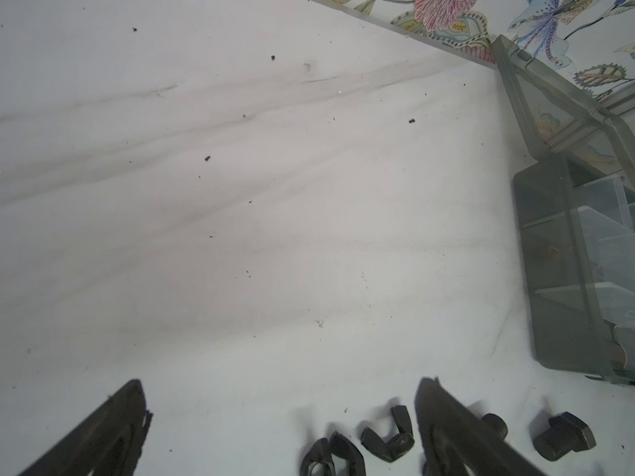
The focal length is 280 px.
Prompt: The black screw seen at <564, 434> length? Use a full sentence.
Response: The longest visible dimension of the black screw seen at <564, 434> is 4.5 centimeters.

